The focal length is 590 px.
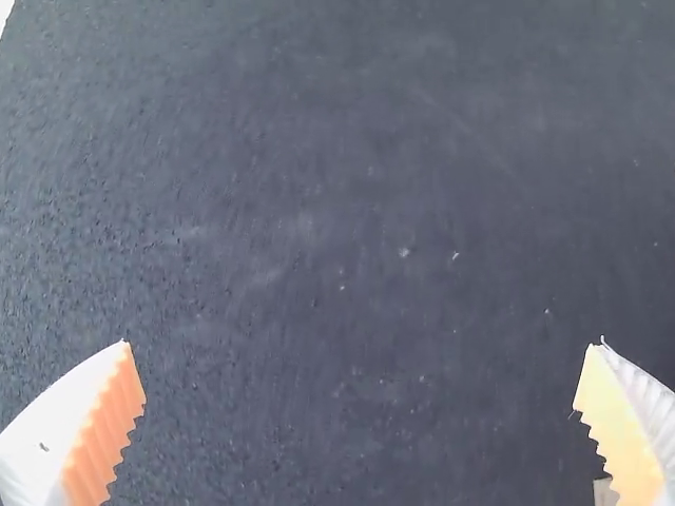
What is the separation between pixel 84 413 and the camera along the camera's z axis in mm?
97

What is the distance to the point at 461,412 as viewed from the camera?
0.895 ft

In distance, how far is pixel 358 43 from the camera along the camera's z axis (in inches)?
13.26

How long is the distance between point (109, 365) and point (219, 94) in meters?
0.243

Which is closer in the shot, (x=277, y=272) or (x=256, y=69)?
(x=277, y=272)

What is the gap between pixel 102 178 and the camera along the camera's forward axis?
0.302 m

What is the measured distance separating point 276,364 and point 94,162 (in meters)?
0.161

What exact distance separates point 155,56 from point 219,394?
215 millimetres

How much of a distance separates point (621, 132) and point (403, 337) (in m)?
0.193

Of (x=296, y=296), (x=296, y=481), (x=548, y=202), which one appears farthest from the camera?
(x=548, y=202)

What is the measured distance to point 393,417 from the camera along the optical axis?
0.271 m

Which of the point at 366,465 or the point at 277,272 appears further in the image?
the point at 277,272

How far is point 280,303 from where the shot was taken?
285 mm

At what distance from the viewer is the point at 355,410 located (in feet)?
0.889

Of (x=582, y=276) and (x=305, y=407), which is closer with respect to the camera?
(x=305, y=407)

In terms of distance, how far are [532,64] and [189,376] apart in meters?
0.275

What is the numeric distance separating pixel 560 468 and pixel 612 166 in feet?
0.589

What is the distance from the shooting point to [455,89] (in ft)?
1.080

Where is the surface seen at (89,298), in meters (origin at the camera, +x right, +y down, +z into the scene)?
(-0.147, 0.019, 0.280)

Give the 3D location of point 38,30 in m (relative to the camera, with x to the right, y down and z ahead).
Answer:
(-0.248, -0.178, 0.339)

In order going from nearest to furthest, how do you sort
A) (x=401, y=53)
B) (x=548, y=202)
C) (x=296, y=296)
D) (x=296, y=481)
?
1. (x=296, y=481)
2. (x=296, y=296)
3. (x=548, y=202)
4. (x=401, y=53)

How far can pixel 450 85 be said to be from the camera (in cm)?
33.0

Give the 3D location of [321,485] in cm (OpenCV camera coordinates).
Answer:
(-2.0, 10.5, 25.9)
